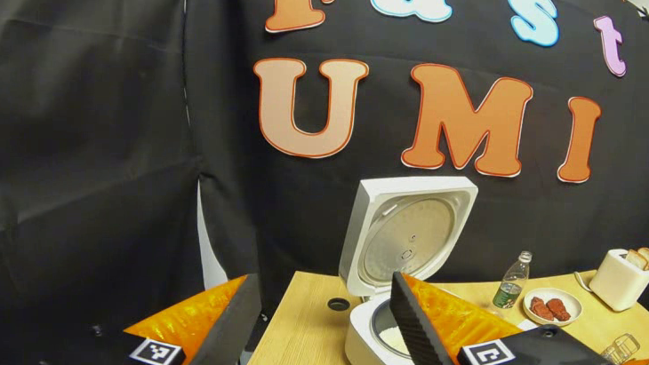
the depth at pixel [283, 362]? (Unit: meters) 0.453 meters.
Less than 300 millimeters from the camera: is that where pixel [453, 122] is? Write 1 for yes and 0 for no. 0
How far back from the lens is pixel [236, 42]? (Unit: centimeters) 78.9 centimeters.
